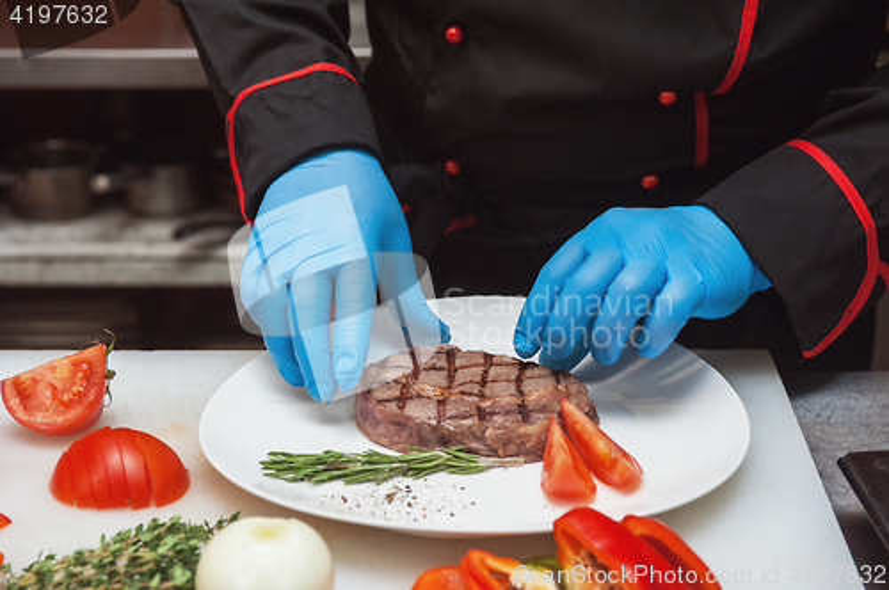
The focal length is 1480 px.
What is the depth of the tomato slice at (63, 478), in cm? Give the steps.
Edge pixels: (64, 451), (71, 506)
Real size: about 2.5 cm
Apparent size = sqrt((71 - 64)^2 + (506 - 451)^2) = 55 px
Depth = focal length * real size / apparent size = 1480 * 2.5 / 55 = 67.3 cm
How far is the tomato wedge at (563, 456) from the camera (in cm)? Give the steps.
Edge pixels: (549, 421), (593, 497)
Real size: about 3.9 cm
Apparent size = sqrt((593 - 549)^2 + (497 - 421)^2) = 88 px
Depth = focal length * real size / apparent size = 1480 * 3.9 / 88 = 65.6 cm
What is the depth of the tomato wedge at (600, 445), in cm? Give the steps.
Edge pixels: (560, 408), (640, 479)
Real size: about 4.9 cm
Apparent size = sqrt((640 - 560)^2 + (479 - 408)^2) = 107 px
Depth = focal length * real size / apparent size = 1480 * 4.9 / 107 = 67.8 cm
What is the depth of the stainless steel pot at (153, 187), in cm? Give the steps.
Edge pixels: (90, 189), (203, 187)
Real size: about 9.1 cm
Apparent size = sqrt((203 - 90)^2 + (189 - 187)^2) = 113 px
Depth = focal length * real size / apparent size = 1480 * 9.1 / 113 = 119.2 cm
